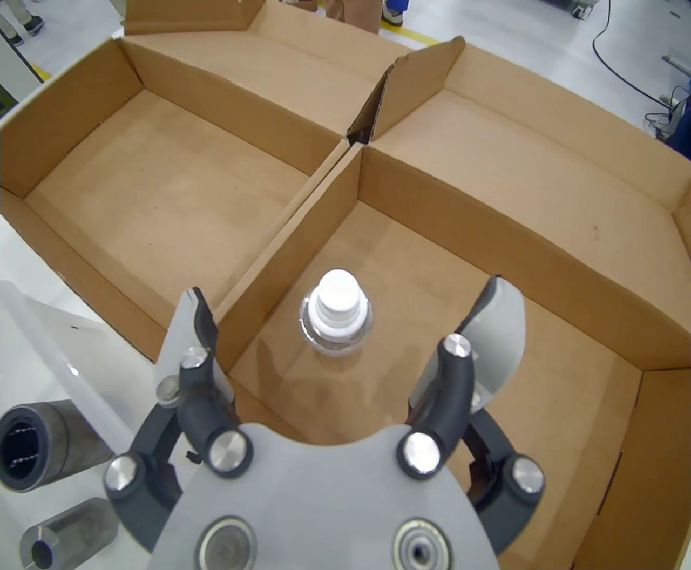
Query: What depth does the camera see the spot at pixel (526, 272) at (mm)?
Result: 204
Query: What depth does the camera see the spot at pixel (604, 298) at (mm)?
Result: 176
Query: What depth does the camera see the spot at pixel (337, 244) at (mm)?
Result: 243
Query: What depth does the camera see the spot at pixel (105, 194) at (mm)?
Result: 268
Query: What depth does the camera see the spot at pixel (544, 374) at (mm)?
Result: 203
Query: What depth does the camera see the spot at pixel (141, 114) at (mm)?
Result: 304
